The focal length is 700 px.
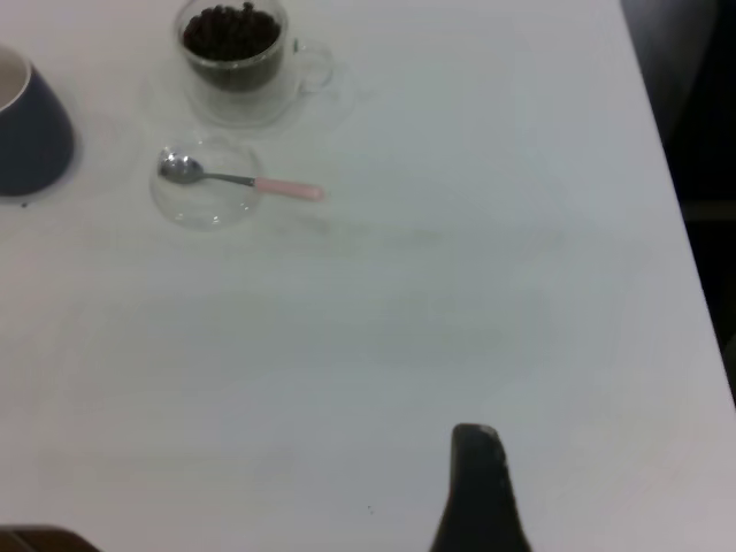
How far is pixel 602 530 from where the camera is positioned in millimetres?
437

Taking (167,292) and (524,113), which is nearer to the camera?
(167,292)

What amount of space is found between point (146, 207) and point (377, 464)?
26.6 cm

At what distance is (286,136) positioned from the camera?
1.906 ft

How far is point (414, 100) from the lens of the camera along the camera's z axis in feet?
1.973

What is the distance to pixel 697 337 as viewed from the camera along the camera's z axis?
500mm

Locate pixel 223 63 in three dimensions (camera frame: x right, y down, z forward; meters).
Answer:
(-0.102, -0.162, 0.521)

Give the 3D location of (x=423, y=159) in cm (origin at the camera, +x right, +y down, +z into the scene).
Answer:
(5.0, -10.1, 57.2)

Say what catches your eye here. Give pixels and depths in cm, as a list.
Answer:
- spoon (248, 181): 55.8 cm

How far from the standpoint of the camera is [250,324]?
1.638ft

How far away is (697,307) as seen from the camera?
0.511m

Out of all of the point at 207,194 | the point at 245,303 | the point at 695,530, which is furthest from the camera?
the point at 207,194

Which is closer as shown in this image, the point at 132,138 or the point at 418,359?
the point at 418,359

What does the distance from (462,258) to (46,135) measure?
0.321 metres

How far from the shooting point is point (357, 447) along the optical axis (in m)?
0.458

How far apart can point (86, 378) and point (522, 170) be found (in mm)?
364

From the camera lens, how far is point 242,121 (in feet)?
1.927

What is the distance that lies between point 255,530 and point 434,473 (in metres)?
0.117
